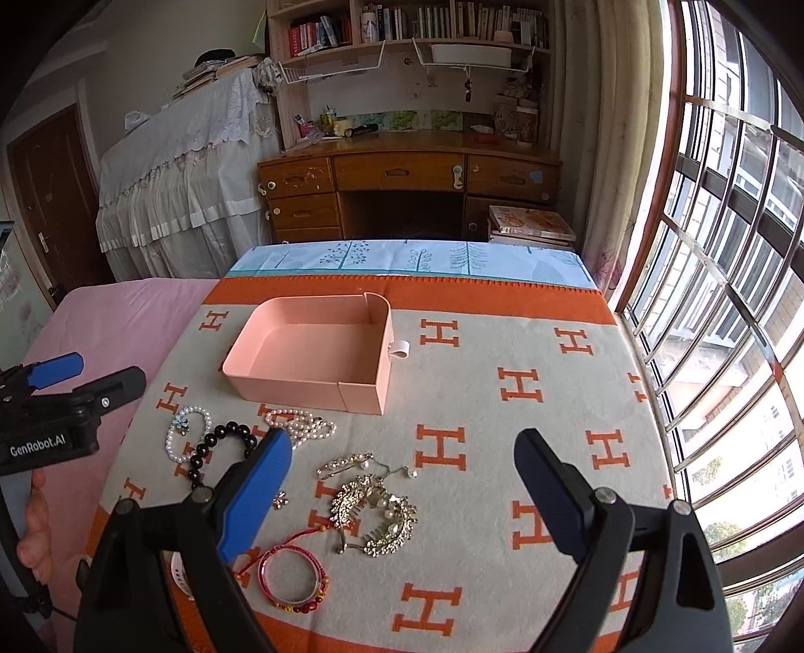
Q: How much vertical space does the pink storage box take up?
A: 4.8 centimeters
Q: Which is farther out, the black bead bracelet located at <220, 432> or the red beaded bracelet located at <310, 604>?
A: the black bead bracelet
